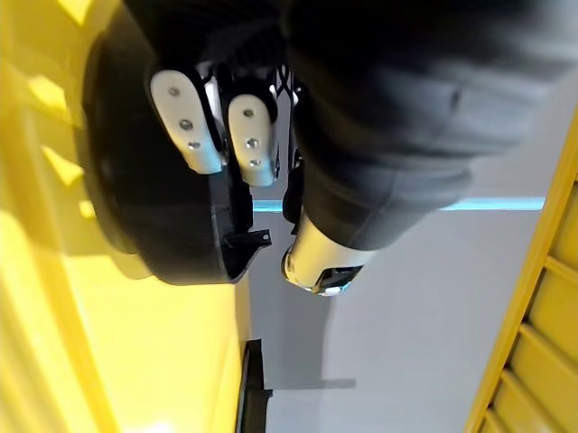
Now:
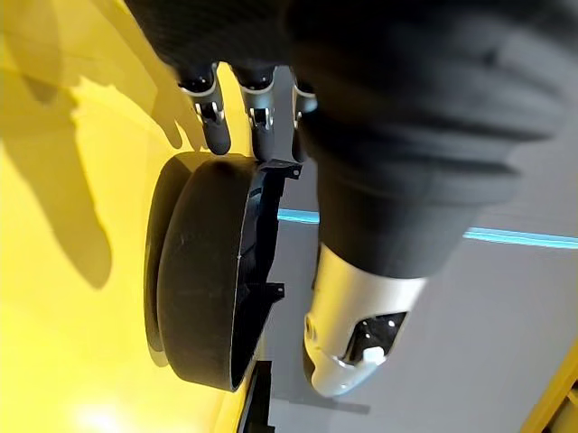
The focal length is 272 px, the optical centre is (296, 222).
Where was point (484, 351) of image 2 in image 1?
[443, 309]
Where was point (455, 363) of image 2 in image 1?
[421, 325]
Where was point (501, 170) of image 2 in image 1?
on the gripper
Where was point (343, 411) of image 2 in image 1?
[328, 388]
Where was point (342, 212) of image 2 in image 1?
on the gripper
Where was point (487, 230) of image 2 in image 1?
hidden
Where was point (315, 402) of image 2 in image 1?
[301, 384]
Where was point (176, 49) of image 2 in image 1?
on the gripper
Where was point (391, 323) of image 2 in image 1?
on the gripper
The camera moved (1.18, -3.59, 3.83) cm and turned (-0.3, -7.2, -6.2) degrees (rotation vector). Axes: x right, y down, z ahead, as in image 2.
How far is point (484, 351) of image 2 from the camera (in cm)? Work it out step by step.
Same point in image 1: (443, 309)
Lens distortion: small
Corrected for the turn = (443, 309) rotated by (0.3, 7.2, 6.2) degrees = (479, 333)
Parallax in y = 333 − 351 = -18 px
Pixels from centre = 333 − 222 = 111 px
Depth = (focal length × move down − pixels from centre × move ahead) / parallax = (272 × (-3.59) − 111 × 3.83) / (-18) = (-976.48 − 425.13) / (-18) = -1401.61 / (-18) = 77.9 cm
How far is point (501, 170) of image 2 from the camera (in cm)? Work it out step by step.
Same point in image 1: it moves with the camera, so can't triangulate
Estimated depth ≈ 5.5 cm
